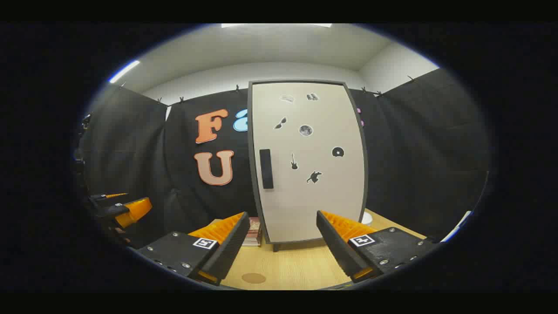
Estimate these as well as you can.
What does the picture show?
A two-fingered robot gripper faces a pale cabinet-like unit decorated with stickers, with black curtains and large letters behind it.
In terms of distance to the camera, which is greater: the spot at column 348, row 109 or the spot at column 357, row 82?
The spot at column 357, row 82
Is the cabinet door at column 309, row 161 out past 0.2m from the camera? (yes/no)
Yes
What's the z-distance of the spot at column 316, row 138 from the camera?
About 0.429m
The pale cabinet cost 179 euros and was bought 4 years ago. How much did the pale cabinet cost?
The pale cabinet cost 179 euros.
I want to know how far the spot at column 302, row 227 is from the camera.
About 0.418m
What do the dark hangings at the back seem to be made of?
Black fabric
